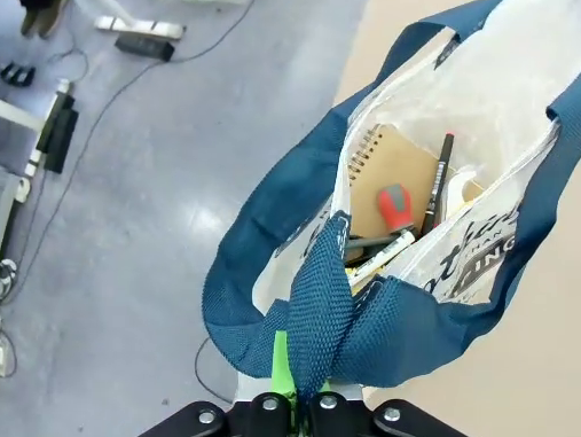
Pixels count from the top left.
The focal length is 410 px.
Input: How far does the surface at (559, 258) lie from the point of view of this shot? Round it. Spell it out.
Output: Thirty-nine centimetres.
Input: 300 centimetres — is the surface at (87, 247) closer than that to the camera? Write 1 for yes and 0 for no.
Output: 1
Input: How far is the surface at (56, 117) from where the picture was taken? Round it. Spell it out.
Output: One hundred sixty-one centimetres.
